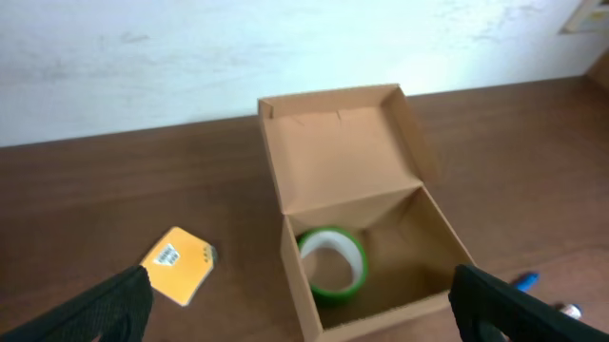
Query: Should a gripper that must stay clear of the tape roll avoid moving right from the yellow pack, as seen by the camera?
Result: Yes
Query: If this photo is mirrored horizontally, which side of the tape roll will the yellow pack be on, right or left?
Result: Right
